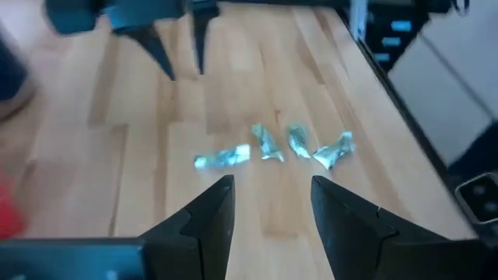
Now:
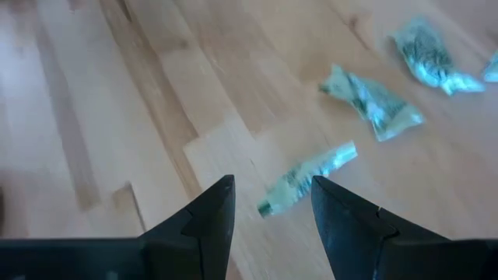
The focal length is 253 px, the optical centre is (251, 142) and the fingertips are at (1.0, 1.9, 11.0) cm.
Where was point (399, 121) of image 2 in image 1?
[273, 155]
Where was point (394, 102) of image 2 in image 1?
[275, 147]
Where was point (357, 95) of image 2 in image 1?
[262, 137]
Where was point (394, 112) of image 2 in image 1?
[273, 151]
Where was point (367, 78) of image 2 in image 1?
[270, 135]
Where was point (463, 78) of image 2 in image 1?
[304, 150]
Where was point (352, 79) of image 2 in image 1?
[263, 130]
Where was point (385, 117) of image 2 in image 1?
[269, 151]
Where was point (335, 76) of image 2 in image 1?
[257, 125]
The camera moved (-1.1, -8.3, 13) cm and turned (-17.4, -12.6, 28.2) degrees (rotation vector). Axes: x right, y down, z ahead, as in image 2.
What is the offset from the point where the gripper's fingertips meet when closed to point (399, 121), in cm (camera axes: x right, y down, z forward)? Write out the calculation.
Same point in image 1: (273, 155)
Lens distortion: small
Without the rotation = (273, 155) rotated by (17.4, 12.6, -28.2) degrees = (315, 51)
Disparity in x = 315 - 399 = -84 px
Pixels from centre = 315 - 251 = 64 px
Depth = (focal length * move right - pixels from centre * move ahead) / disparity = (253 * (-1.1) - 64 * 13) / (-84) = (-278.3 - 832) / (-84) = -1110.3 / (-84) = 13.2 cm
Right of the camera = (x - centre x) * depth / focal length = (399 - 251) * 13.2 / 253 = 7.7 cm
Down from the camera = (y - centre y) * depth / focal length = (121 - 142) * 13.2 / 253 = -1.1 cm
From the fingertips = (right, down, depth) - fingertips = (7.7, -1.1, 13.2) - (1.0, 1.9, 11.0) = (6.7, -3.0, 2.2) cm
Would closing now pinch that exact spot? no
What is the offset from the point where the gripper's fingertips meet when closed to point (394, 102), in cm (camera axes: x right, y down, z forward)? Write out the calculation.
Same point in image 1: (275, 147)
Lens distortion: small
Without the rotation = (275, 147) rotated by (17.4, 12.6, -28.2) degrees = (314, 42)
Disparity in x = 314 - 394 = -80 px
Pixels from centre = 314 - 251 = 63 px
Depth = (focal length * move right - pixels from centre * move ahead) / disparity = (253 * (-1.1) - 63 * 13) / (-80) = (-278.3 - 819) / (-80) = -1097.3 / (-80) = 13.7 cm
Right of the camera = (x - centre x) * depth / focal length = (394 - 251) * 13.7 / 253 = 7.7 cm
Down from the camera = (y - centre y) * depth / focal length = (102 - 142) * 13.7 / 253 = -2.2 cm
From the fingertips = (right, down, depth) - fingertips = (7.7, -2.2, 13.7) - (1.0, 1.9, 11.0) = (6.7, -4.1, 2.7) cm
Would closing now pinch that exact spot? no
